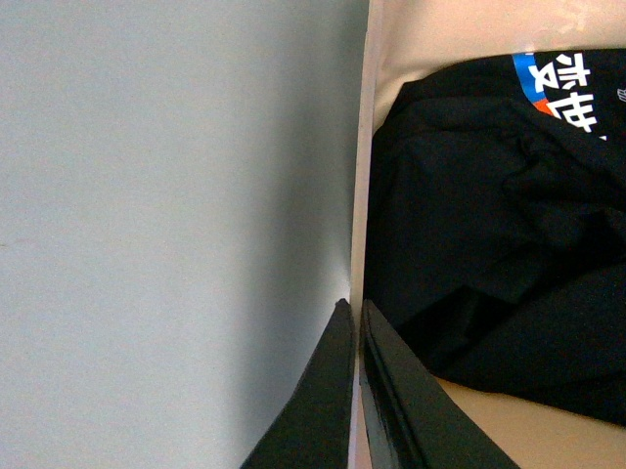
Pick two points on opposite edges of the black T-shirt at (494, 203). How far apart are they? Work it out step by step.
True size ≈ 22.1 cm
Edge pixels: (494, 58), (494, 392)
Size in the image = 392 - 58 = 334 px
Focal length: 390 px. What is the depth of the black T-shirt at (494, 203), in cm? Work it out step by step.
Depth = focal length · true size / size in the image = 390 · 22.1 / 334 = 25.8 cm
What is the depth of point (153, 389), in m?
0.308
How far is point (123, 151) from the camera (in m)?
0.327
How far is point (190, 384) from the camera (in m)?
0.308
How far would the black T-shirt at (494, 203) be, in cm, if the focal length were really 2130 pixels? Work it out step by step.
Depth = focal length · true size / size in the image = 2130 · 22.1 / 334 = 140.9 cm
